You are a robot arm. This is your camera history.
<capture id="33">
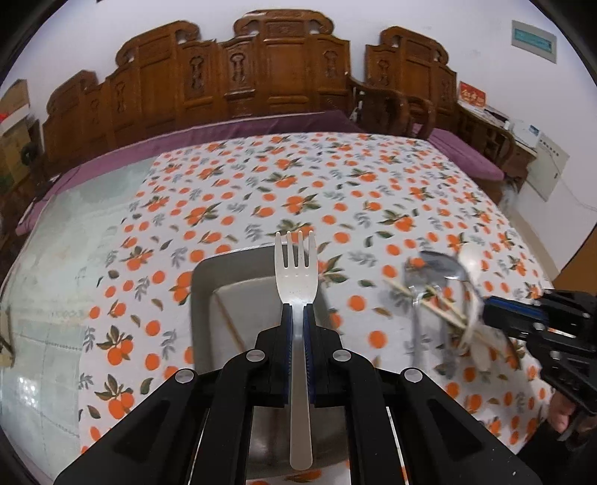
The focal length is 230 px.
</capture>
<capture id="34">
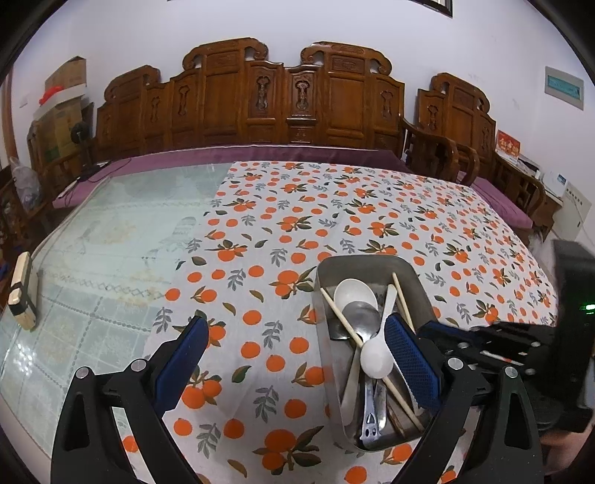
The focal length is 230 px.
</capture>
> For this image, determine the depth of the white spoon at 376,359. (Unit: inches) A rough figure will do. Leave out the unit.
7
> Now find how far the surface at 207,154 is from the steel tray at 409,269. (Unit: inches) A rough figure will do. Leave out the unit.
43
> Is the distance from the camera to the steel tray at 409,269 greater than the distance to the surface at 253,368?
Yes.
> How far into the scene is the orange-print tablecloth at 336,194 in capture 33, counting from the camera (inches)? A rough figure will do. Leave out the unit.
15
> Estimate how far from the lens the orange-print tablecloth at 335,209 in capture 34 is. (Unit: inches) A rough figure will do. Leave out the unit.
18
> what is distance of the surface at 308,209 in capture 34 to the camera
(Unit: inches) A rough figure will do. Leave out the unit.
17
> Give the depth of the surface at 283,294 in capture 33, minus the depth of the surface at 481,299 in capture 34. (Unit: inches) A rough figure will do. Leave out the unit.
-6
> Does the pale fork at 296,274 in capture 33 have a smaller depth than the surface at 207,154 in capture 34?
Yes.
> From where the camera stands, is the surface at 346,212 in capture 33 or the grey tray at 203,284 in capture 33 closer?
grey tray at 203,284 in capture 33
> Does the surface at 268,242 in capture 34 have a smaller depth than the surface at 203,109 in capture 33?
Yes.
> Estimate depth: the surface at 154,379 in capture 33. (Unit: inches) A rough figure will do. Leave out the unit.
7
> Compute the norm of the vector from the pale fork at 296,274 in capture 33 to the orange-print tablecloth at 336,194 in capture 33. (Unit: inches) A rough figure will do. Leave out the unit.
11
